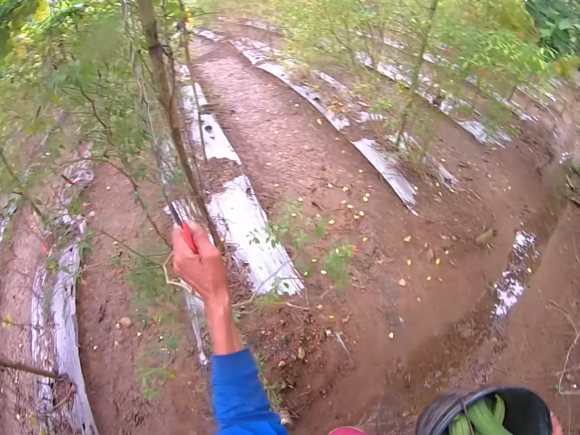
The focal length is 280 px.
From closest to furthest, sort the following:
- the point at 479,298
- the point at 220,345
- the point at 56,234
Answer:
the point at 220,345
the point at 479,298
the point at 56,234

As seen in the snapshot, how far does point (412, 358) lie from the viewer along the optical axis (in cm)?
121.0

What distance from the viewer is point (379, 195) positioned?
1.846 meters

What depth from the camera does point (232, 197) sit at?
180.6 centimetres

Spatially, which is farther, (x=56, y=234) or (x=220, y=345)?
(x=56, y=234)

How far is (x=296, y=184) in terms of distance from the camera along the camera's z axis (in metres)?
2.036

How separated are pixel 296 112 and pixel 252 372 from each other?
8.700 feet

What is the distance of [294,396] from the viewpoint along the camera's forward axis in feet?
3.408

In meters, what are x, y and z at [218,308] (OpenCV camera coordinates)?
(-0.112, 0.137, 0.396)

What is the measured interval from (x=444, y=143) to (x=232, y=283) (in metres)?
2.258

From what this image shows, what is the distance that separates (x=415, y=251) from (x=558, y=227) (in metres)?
1.972

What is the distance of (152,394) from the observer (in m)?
1.108

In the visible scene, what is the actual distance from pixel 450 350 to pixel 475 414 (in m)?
0.971

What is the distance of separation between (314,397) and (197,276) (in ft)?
3.359

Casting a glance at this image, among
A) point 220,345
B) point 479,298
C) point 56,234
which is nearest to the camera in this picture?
point 220,345

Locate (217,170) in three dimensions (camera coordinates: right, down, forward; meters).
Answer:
(-0.533, -0.352, 1.969)

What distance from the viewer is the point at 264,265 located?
147.2 centimetres

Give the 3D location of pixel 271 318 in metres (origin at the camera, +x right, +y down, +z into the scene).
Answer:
(-0.090, 0.471, 1.225)

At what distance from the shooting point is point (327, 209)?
186.3cm

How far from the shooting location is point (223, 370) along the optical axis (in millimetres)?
377

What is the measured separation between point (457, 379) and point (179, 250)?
151.5 cm

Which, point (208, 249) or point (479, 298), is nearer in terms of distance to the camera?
point (208, 249)
